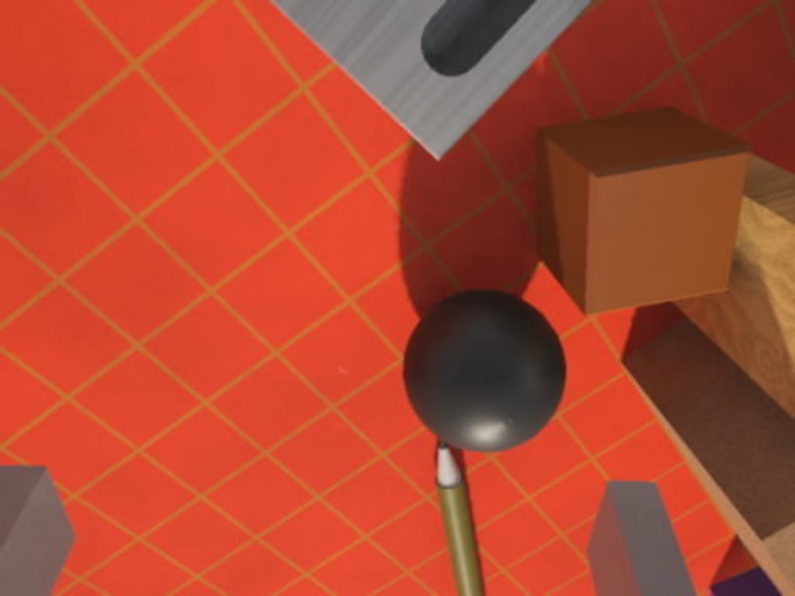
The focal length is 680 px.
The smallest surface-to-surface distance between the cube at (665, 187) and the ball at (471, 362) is 0.008 m.
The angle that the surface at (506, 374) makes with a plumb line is 56°.
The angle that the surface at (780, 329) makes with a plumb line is 0°.
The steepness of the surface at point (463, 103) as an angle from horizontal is 0°.
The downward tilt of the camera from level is 59°.
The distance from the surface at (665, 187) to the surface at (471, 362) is 0.057 m.
